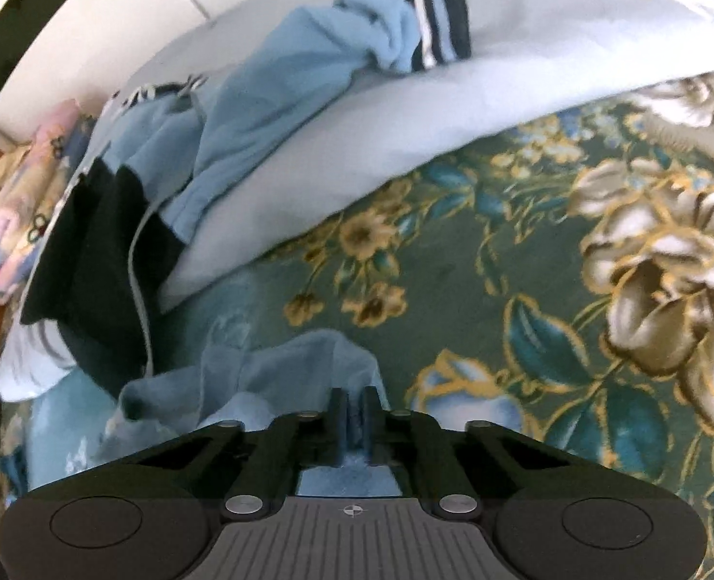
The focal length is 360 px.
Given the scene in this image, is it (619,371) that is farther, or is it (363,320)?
(363,320)

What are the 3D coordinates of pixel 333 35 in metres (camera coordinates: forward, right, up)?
(0.204, -0.015, 0.176)

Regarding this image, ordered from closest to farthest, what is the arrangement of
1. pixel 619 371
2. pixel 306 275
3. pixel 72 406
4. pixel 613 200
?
pixel 619 371
pixel 613 200
pixel 306 275
pixel 72 406

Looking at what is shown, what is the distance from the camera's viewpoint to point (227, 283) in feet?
0.935

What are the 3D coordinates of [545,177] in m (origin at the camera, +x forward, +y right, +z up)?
(0.203, 0.121, 0.074)

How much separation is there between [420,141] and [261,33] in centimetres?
43.3

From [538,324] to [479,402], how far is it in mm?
51

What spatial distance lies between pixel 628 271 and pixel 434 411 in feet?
0.438

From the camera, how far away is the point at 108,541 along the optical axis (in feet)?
0.118

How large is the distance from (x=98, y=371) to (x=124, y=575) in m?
0.317

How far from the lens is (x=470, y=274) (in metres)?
0.200

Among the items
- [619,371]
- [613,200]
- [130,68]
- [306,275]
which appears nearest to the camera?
[619,371]

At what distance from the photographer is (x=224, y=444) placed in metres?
0.073

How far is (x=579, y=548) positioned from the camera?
3.7 cm

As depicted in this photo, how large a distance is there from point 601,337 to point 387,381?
119 mm

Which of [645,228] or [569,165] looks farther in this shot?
[569,165]

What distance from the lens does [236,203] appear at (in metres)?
0.251

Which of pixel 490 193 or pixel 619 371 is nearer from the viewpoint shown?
pixel 619 371

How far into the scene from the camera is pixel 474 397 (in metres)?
0.171

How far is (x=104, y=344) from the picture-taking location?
0.856 ft

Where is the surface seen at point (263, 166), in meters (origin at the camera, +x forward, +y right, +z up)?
(0.250, -0.068, 0.091)

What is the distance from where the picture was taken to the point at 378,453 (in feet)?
0.298

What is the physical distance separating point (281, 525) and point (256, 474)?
1.7cm
